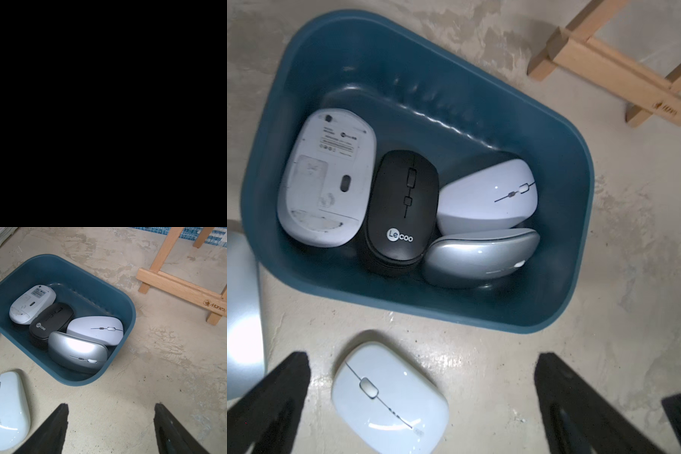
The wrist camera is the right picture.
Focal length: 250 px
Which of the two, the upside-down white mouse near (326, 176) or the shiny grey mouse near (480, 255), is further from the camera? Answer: the shiny grey mouse
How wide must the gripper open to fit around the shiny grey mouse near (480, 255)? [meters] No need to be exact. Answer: 0.04 m
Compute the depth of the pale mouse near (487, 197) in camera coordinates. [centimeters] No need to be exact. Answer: 22 cm
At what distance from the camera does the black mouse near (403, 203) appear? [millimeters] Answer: 197 mm
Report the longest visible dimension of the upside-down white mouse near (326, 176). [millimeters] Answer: 93 mm
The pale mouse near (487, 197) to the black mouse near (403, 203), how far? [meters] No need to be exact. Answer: 0.08 m
